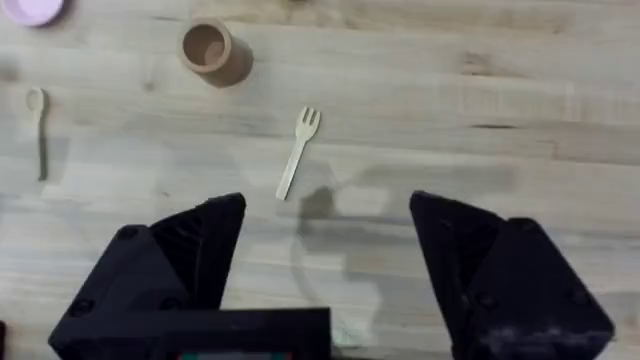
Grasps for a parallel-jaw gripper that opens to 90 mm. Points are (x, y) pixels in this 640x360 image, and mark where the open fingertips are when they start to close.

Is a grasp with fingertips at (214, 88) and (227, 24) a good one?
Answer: Yes

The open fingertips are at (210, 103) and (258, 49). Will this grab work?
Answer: No

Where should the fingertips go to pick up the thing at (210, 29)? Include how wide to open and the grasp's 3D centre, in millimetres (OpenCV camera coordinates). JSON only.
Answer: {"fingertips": [[190, 81], [241, 31]], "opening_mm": 80, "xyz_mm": [-120, -130, 404]}

